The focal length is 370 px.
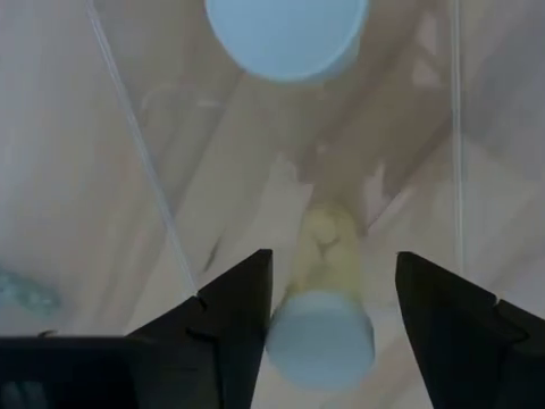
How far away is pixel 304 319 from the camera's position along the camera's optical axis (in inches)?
3.33

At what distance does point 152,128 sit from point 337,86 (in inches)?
2.79

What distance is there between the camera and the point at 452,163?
0.409 ft

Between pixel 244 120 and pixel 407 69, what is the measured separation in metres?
0.058

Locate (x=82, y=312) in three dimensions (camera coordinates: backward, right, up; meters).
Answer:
(-0.197, -0.097, -0.056)

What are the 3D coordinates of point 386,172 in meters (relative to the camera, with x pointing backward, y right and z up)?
(-0.131, 0.042, 0.012)

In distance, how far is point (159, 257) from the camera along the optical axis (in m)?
0.170

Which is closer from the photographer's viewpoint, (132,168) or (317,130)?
(317,130)

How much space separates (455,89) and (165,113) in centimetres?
10.2

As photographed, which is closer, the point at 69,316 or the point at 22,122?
the point at 22,122

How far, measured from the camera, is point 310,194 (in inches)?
5.57

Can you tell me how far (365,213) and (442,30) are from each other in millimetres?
67

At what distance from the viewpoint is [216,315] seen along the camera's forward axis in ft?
0.224

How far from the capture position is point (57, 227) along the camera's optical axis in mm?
175

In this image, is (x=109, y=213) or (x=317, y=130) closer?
(x=317, y=130)

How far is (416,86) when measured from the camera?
117mm

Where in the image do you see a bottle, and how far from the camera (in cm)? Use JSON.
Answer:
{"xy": [320, 324], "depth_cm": 8.4}

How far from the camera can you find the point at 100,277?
0.601ft
